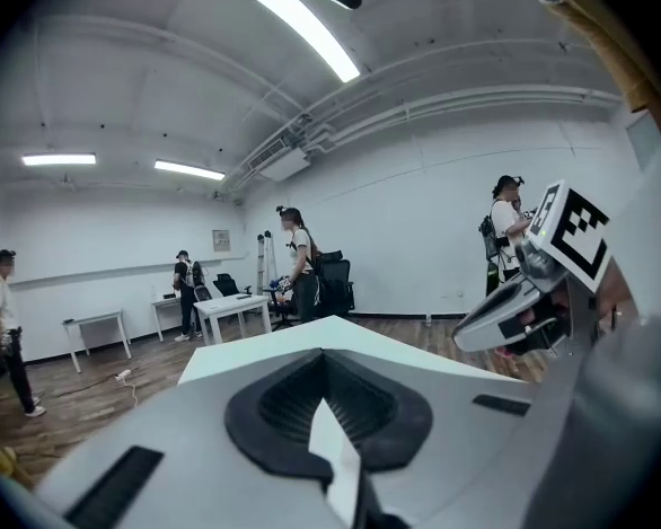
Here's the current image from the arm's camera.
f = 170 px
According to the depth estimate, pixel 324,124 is 2.20 metres from the camera.
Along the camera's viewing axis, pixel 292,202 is 3.50 metres out.
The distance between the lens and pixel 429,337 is 1.81 metres.
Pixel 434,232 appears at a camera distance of 2.21 metres.
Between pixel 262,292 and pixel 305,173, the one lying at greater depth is pixel 262,292.
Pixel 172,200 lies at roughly 2.80 metres from the camera.
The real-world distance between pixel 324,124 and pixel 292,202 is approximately 1.70 metres.
